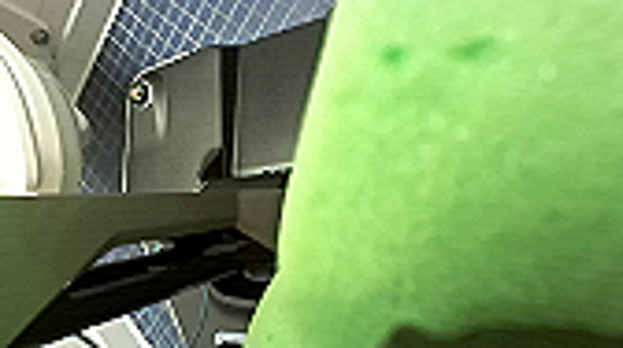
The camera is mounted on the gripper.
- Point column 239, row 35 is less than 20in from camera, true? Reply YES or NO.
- NO
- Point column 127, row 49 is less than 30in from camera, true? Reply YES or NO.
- NO
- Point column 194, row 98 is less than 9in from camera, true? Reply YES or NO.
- NO
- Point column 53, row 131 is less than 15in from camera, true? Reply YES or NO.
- NO
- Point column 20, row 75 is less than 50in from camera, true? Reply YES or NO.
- YES
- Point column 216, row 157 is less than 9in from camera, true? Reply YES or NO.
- NO
